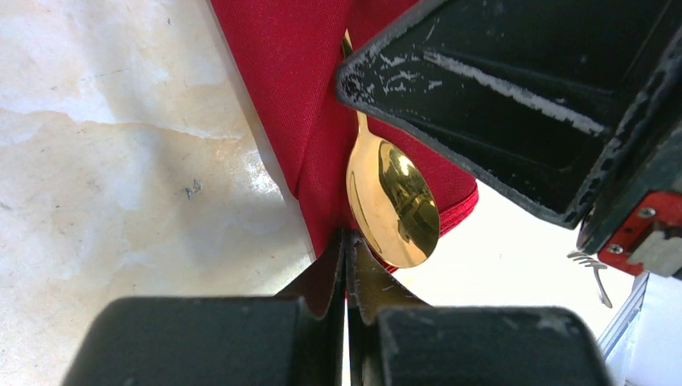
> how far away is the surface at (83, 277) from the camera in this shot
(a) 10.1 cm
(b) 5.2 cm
a
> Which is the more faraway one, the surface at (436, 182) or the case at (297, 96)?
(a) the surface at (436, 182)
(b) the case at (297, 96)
a
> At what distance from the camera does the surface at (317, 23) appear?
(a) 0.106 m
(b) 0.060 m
a
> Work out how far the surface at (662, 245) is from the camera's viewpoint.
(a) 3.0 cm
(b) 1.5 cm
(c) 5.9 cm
c
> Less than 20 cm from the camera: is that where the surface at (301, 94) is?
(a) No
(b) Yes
b
